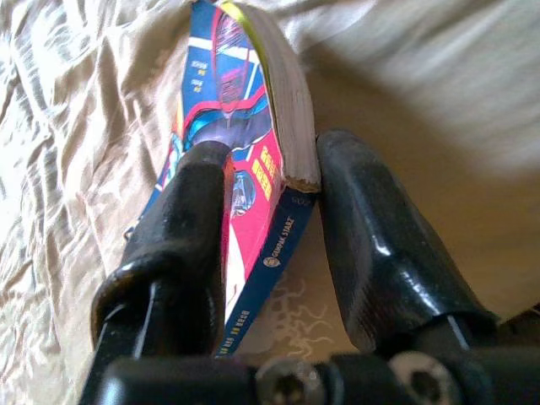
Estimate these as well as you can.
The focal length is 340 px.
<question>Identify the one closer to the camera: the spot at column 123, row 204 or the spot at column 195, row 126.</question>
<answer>spot at column 195, row 126</answer>
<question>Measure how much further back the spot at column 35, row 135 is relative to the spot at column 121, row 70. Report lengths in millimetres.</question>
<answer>136</answer>
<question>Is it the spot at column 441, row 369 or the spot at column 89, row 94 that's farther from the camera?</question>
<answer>spot at column 89, row 94</answer>
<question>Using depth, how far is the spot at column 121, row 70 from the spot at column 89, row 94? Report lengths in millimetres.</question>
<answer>70</answer>
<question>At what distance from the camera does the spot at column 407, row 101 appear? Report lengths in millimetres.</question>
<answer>154</answer>
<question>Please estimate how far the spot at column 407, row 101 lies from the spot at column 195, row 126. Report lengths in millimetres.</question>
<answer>125</answer>
